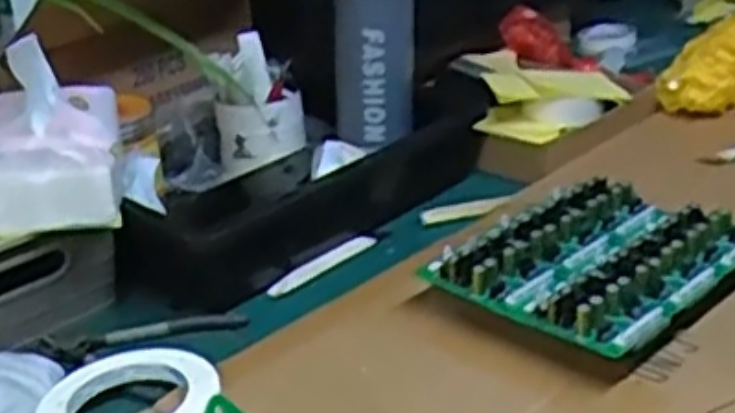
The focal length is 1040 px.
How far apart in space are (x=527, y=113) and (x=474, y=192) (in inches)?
5.70

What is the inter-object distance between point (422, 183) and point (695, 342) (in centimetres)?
32.8

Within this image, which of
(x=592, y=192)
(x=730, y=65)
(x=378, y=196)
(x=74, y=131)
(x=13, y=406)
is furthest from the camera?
(x=730, y=65)

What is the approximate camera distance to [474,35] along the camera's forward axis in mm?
1304

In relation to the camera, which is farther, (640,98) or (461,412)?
(640,98)

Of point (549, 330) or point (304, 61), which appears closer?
point (549, 330)

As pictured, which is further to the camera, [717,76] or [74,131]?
[717,76]

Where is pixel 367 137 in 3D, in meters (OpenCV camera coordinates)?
(0.000, -0.066, 1.000)

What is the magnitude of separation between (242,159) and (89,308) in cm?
25.4

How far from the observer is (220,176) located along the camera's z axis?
39.77 inches

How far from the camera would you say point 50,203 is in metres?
0.732

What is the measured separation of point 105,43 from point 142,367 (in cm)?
40.0

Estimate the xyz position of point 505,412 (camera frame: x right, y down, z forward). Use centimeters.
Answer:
(8.9, 13.2, 66.9)

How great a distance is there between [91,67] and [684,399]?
0.630 meters

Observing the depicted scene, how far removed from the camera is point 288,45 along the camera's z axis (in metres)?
1.131

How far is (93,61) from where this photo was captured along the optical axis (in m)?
0.998

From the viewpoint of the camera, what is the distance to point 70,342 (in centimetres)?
76.3

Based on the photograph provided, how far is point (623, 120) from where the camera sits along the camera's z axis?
3.561ft

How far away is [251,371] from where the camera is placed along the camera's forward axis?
694 millimetres

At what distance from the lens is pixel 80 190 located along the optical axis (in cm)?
73.3

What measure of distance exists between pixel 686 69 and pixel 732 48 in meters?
0.055

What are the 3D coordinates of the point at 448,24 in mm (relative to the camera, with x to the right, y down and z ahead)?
(100, -225, 1290)

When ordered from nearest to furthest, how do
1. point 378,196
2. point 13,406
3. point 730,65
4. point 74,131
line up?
point 13,406, point 74,131, point 378,196, point 730,65
